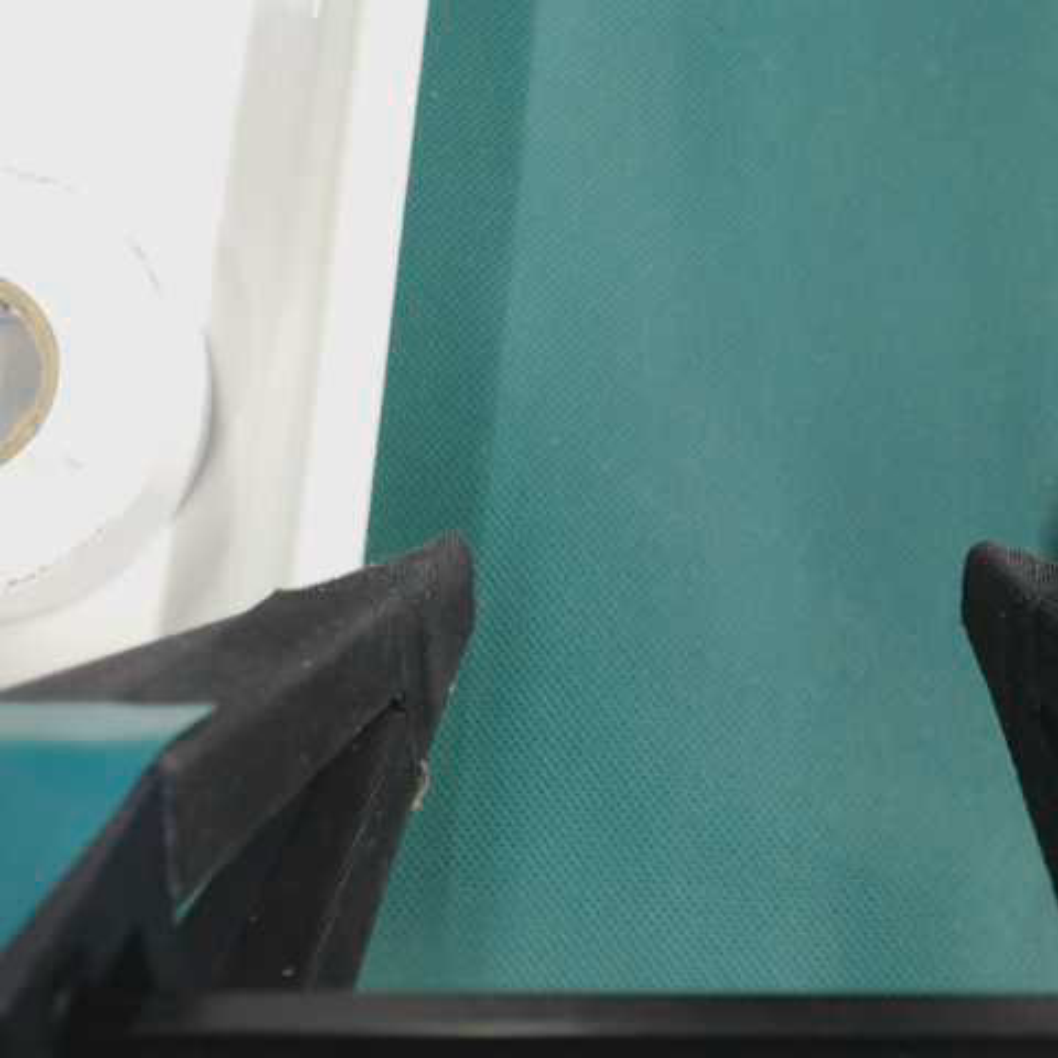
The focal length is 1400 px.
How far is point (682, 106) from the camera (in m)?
0.264
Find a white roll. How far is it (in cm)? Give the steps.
Pixel: (104, 402)
Edges: (104, 217), (104, 578)
Size in pixels = 578 - 217 = 361 px
Actual size ~ 6.3 cm
Depth = focal length * actual size / size in pixels = 1400 * 6.3 / 361 = 24.4 cm
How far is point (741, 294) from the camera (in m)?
0.256
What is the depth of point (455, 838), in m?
0.233
